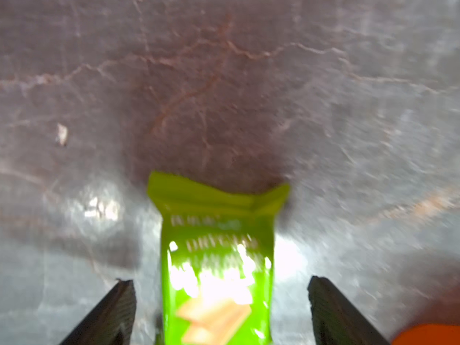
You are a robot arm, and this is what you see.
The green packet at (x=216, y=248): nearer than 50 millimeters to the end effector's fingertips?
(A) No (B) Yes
B

